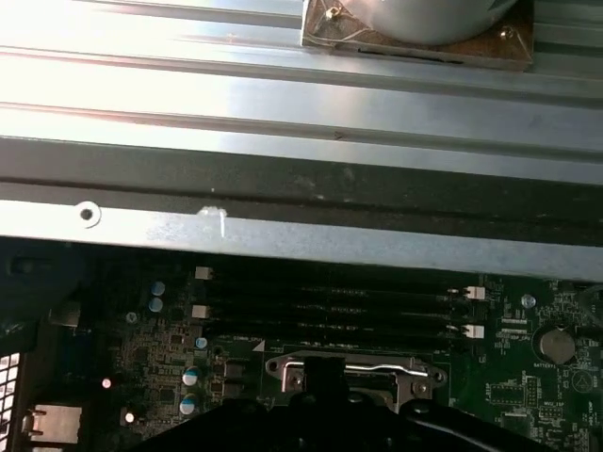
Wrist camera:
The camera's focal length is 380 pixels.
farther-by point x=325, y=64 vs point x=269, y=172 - 7.4 inches
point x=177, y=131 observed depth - 9.8 inches
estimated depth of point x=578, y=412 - 8.3 inches
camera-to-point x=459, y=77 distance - 10.2 inches
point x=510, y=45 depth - 10.0 inches
